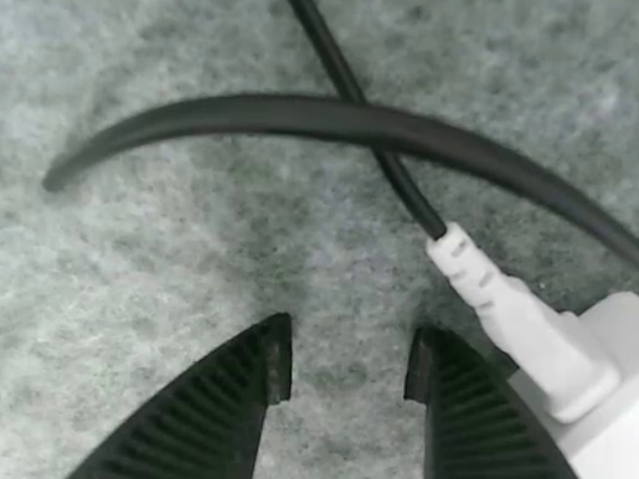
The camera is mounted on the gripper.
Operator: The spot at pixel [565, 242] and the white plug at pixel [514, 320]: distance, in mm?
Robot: 23 mm
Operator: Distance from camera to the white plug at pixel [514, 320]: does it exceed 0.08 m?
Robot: yes
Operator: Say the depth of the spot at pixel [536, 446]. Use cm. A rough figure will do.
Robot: 9 cm
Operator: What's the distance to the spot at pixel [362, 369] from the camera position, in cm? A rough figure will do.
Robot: 13 cm
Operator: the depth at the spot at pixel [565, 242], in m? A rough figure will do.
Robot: 0.11 m
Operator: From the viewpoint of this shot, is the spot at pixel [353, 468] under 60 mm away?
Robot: no
